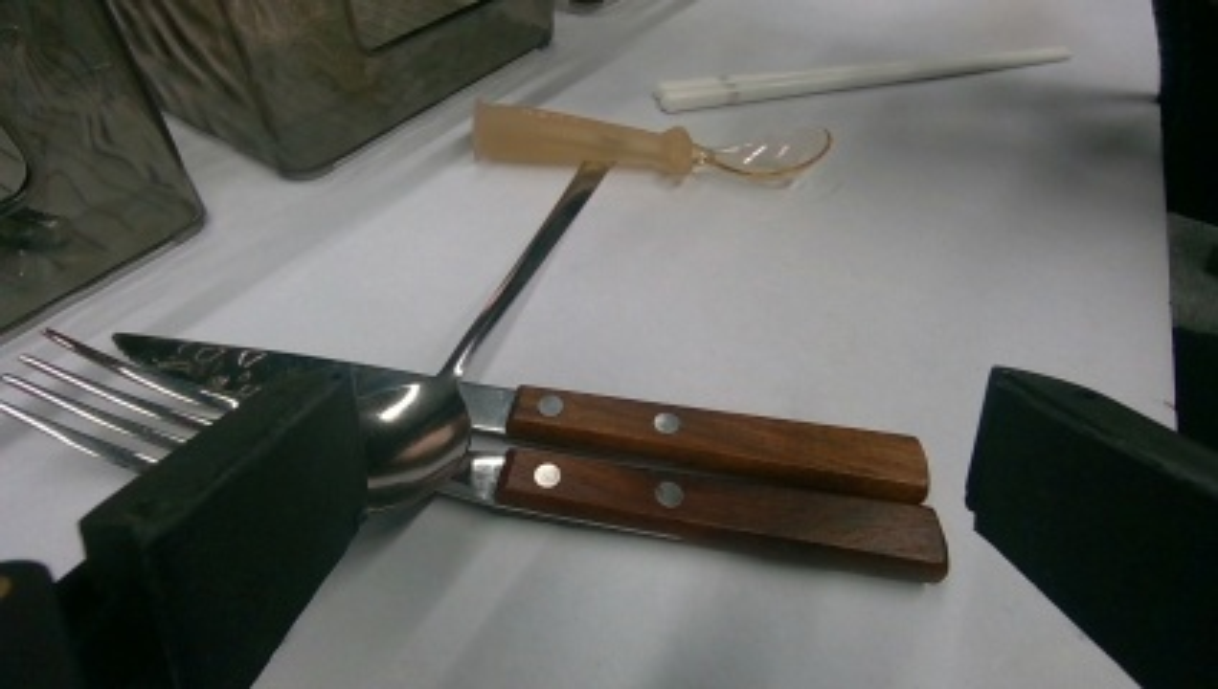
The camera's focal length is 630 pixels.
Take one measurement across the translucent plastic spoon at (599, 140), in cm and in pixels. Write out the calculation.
Actual span ≈ 13.7 cm
Opposite edges: (474, 132), (823, 157)
Apparent span = √((823 − 474)² + (157 − 132)²) = 350 px
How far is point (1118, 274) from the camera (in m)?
0.218
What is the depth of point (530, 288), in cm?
18.7
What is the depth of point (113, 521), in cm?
5.2
